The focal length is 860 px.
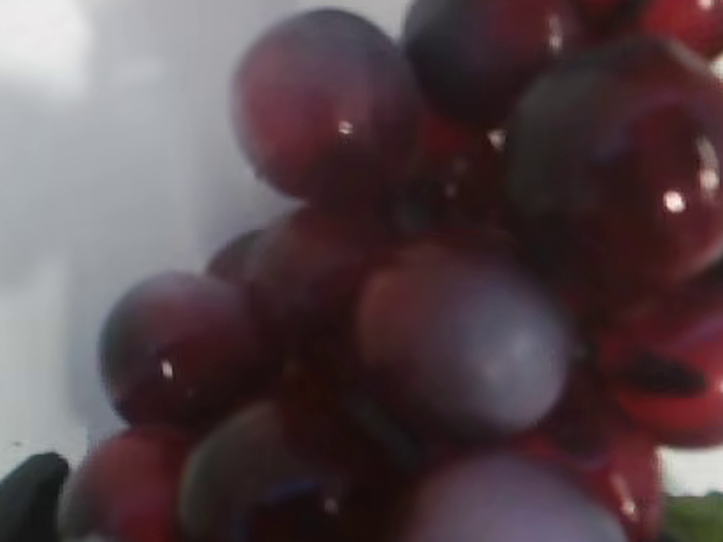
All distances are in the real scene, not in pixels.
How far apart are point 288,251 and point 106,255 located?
5.5 cm

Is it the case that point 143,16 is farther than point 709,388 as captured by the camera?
Yes

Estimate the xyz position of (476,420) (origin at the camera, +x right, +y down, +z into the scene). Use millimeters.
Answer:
(9, 11, 66)

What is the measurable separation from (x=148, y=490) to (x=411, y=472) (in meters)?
0.025

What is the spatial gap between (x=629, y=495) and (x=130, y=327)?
0.051 metres

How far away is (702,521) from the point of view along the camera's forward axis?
12.7 centimetres

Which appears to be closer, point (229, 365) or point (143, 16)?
point (229, 365)

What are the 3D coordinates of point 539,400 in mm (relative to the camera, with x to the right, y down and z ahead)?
(14, 10, 68)

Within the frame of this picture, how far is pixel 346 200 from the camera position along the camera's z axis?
87 mm

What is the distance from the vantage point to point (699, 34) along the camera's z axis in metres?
0.083

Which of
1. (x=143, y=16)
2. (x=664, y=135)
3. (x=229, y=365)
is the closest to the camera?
(x=664, y=135)

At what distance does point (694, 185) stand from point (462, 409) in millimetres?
23

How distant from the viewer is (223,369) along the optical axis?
3.40 inches

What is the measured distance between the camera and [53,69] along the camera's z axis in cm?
12.5

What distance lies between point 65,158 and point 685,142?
9.3cm

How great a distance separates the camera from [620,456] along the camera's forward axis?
0.257 ft

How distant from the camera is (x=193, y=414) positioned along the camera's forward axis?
0.284ft

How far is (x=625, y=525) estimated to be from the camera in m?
0.077

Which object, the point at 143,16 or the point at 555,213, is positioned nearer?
the point at 555,213

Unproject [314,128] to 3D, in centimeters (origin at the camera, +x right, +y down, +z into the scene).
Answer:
(-0.4, -1.4, 8.2)

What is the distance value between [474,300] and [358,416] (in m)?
0.014

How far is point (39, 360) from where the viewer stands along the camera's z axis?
129 mm

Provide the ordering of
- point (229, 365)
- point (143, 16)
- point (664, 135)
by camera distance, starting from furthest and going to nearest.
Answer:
point (143, 16) > point (229, 365) > point (664, 135)
